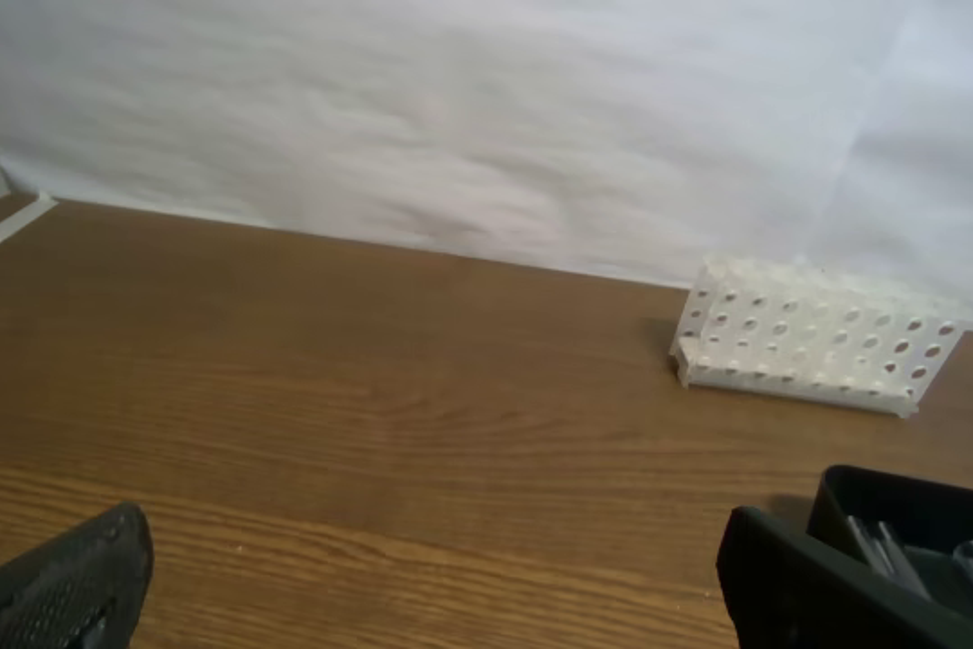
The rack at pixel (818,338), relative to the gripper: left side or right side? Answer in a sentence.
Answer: With respect to the fingers, the rack at pixel (818,338) is located on the right.
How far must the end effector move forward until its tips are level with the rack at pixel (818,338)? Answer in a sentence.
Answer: In the gripper's forward direction, the gap from the tips to the rack at pixel (818,338) measures 0.330 m.
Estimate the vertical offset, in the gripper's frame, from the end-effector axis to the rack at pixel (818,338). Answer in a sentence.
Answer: For the arm to point straight at the rack at pixel (818,338), its up/down shift in the end effector's frame is 0.127 m down.
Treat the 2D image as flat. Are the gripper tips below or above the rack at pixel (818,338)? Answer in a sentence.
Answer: The gripper tips appear below the rack at pixel (818,338) in the 2D image.
